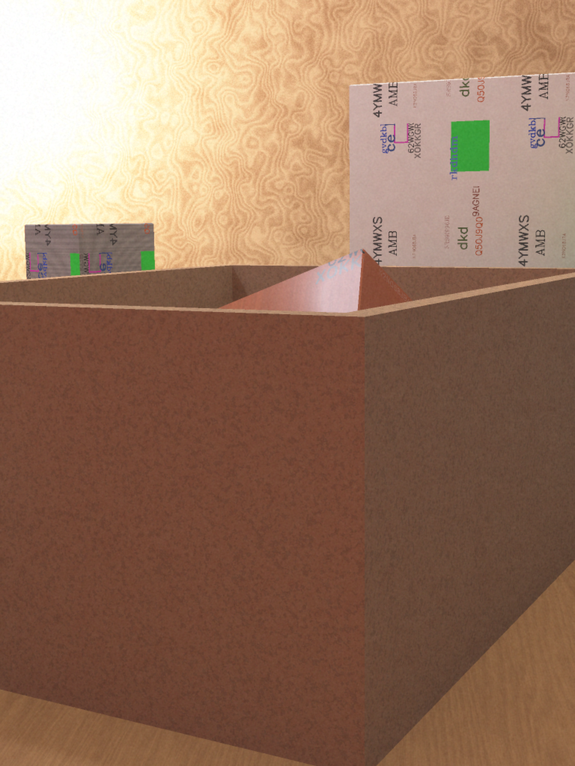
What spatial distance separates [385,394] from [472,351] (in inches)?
3.74

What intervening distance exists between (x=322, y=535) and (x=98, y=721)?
135mm

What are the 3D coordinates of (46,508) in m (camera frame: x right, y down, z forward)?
(-0.100, 0.052, 0.476)

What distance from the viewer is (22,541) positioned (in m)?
0.485

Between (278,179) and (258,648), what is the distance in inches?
36.66

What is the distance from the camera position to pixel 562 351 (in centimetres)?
63.1

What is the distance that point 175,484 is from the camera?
0.443 m

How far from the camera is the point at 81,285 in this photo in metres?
0.710

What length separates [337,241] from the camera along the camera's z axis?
1307 millimetres

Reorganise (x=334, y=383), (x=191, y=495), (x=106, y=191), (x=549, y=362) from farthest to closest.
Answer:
(x=106, y=191) > (x=549, y=362) > (x=191, y=495) > (x=334, y=383)

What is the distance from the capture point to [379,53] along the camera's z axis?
1.273m

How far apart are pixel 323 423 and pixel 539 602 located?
0.838 feet

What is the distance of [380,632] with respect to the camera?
1.393 feet

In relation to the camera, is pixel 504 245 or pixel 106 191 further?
pixel 106 191

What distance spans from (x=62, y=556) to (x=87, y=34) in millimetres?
960

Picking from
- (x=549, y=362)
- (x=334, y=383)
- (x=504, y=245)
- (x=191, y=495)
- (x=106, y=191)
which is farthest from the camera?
(x=106, y=191)

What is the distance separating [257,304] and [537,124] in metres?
0.351

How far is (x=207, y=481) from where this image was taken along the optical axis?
1.429 ft

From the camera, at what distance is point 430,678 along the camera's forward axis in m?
0.475

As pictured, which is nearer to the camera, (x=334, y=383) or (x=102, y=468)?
(x=334, y=383)

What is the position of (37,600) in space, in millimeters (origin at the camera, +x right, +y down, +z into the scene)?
(-107, 93, 485)

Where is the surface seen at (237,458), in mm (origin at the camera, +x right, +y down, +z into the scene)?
(-19, 28, 427)
